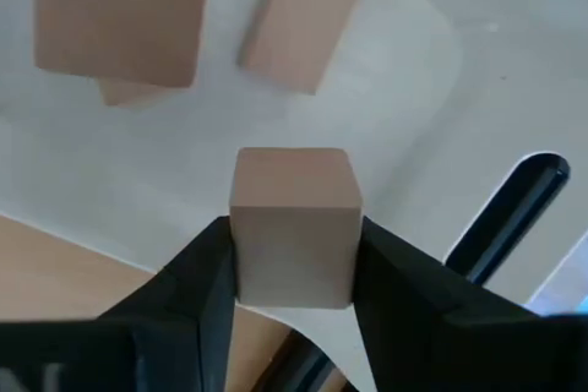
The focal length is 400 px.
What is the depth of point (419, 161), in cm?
18.9
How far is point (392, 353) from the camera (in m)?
0.076
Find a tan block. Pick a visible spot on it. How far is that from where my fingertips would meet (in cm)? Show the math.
Where the fingertips would meet: at (294, 239), depth: about 10.9 cm
Tan block: at (294, 223), depth: about 8.8 cm
Ahead = object depth - fingertip depth = 8.8 - 10.9 = -2.1 cm
Right of the fingertips: about -0.2 cm
Down from the fingertips: about -0.7 cm
Total distance = sqrt(ahead^2 + right^2 + down^2) = sqrt((-2.1)^2 + (-0.2)^2 + (-0.7)^2) = 2.2 cm
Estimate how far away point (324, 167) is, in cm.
10.3
